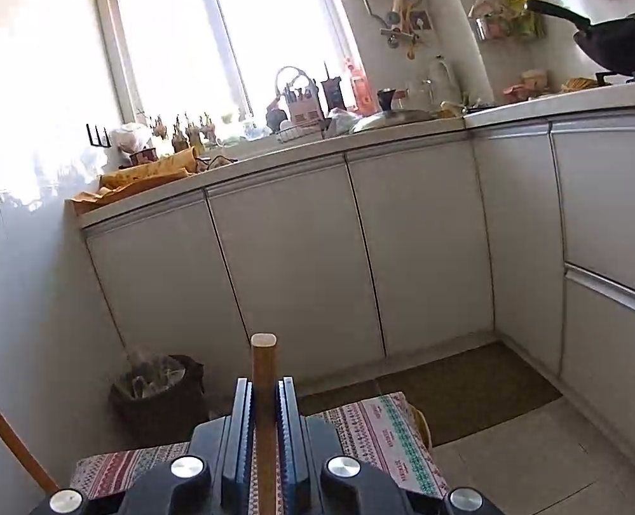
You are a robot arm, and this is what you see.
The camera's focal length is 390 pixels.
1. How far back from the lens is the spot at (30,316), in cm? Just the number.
68.0
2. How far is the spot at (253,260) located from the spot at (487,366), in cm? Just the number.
81.0
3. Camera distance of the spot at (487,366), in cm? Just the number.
115.0
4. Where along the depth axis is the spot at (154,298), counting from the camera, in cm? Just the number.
108.2
